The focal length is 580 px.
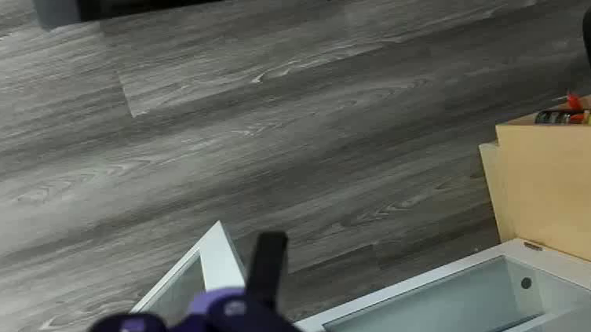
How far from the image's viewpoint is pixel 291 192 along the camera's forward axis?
143.3 centimetres

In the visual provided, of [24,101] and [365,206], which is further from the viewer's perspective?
[365,206]

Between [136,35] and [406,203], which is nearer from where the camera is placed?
[136,35]

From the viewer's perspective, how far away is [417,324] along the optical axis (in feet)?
4.417

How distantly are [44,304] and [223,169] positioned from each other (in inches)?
20.02

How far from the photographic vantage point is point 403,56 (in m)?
1.461

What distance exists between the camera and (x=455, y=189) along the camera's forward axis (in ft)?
4.989

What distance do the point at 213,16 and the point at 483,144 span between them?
2.501 feet

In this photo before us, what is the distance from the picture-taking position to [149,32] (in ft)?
4.400

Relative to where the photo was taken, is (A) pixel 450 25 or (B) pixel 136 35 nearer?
(B) pixel 136 35

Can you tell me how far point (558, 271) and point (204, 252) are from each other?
0.762m

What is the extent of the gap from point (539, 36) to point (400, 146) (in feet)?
1.609

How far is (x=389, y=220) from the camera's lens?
4.892 feet

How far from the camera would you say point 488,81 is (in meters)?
1.512

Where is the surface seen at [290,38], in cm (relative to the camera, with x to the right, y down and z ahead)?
(-0.9, -30.4, 140.4)

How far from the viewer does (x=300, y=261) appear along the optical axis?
1.451 metres

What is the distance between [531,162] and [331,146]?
47.9 centimetres

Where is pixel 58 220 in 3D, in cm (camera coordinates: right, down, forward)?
(-53.2, 12.4, 133.5)

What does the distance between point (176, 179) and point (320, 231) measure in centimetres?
37.6

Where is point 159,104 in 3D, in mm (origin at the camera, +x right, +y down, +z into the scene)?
(-309, -139, 1358)

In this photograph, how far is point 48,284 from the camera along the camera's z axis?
1.341m
